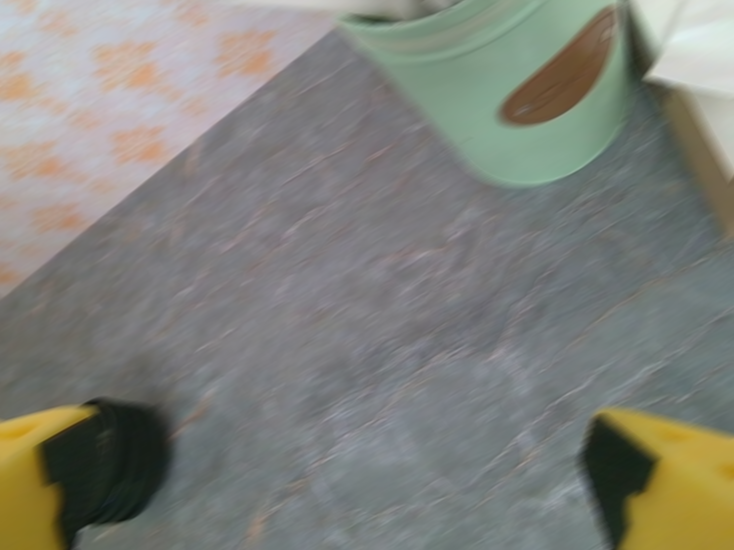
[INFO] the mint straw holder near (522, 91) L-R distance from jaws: right by 7.5 centimetres
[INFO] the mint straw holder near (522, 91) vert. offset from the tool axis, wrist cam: up by 4.3 centimetres
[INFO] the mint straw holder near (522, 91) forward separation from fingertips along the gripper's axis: 13.9 centimetres
